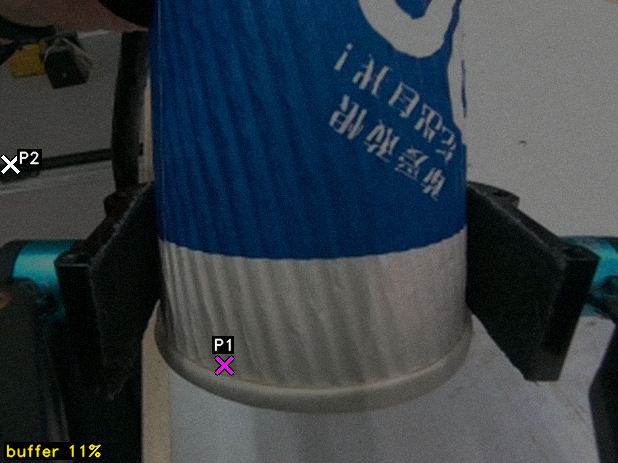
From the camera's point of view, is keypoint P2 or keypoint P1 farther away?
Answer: keypoint P2
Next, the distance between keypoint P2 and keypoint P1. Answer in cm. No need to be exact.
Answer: approximately 181 cm
